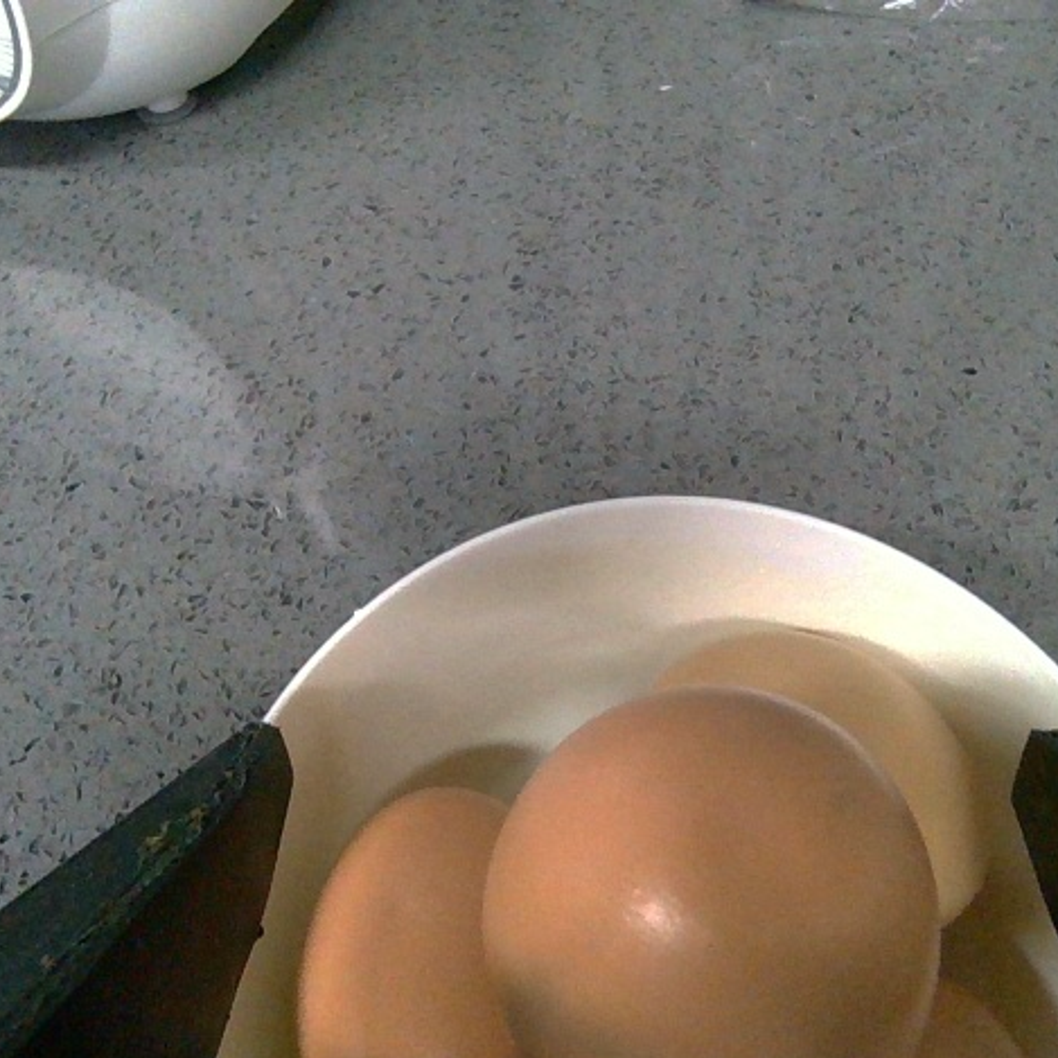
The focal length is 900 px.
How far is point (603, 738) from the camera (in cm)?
8.4
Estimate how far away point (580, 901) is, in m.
0.077
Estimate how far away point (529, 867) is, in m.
0.082
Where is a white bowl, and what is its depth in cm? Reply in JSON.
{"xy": [551, 619], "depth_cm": 13.6}
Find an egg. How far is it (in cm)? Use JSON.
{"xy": [711, 885], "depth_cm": 7.3}
